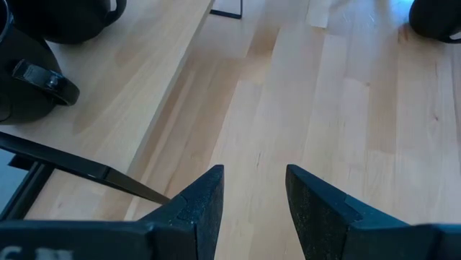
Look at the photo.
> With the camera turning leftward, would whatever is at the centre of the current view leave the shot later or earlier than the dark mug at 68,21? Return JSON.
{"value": "earlier"}
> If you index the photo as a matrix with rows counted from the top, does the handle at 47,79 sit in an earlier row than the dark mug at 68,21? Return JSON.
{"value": "no"}
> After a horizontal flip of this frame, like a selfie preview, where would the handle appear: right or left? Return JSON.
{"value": "right"}
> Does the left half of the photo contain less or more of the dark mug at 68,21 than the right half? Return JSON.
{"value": "more"}
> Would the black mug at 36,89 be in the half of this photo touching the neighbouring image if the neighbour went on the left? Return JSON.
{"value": "yes"}
